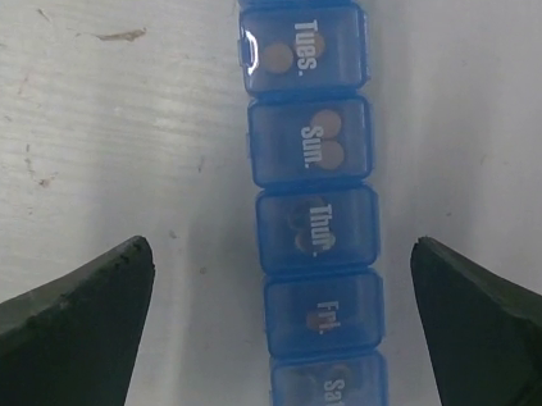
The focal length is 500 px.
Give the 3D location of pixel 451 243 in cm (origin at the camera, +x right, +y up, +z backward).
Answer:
(6.8, -1.5, -18.5)

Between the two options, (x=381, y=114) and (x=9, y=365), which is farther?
(x=381, y=114)

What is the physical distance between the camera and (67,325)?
0.315ft

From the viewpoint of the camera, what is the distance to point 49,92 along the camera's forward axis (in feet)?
0.556

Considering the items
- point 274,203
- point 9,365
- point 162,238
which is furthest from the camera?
point 162,238

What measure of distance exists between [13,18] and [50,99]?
2.9 centimetres

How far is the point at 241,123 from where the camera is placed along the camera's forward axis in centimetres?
17.4

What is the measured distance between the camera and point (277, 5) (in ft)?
0.493

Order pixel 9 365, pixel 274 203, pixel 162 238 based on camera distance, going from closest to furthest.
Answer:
pixel 9 365 < pixel 274 203 < pixel 162 238

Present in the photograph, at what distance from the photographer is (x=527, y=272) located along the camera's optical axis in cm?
18.8

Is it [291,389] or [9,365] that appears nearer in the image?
[9,365]

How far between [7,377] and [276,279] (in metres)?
0.095

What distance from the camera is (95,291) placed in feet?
0.358

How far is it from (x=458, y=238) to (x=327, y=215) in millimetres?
59

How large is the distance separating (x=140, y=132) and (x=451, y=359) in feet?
0.396

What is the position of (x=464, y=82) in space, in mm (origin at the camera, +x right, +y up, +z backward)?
(70, 44, -177)

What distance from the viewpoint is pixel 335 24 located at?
0.151 meters

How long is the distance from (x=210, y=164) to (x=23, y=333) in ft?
0.334

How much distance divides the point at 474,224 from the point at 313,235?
6.8 cm

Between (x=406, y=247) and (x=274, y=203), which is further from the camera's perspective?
(x=406, y=247)

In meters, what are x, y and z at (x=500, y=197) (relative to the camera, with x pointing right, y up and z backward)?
(0.086, 0.002, -0.184)

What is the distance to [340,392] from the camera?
0.547 feet

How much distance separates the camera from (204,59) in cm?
17.1
